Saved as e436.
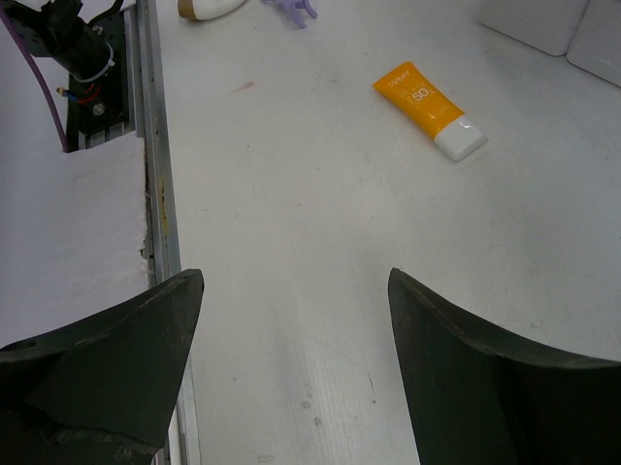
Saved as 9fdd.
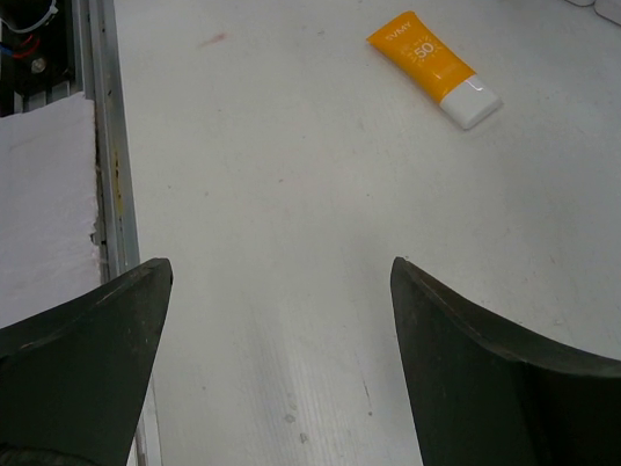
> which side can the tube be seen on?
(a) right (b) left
(a)
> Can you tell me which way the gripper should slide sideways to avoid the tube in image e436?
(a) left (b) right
(a)
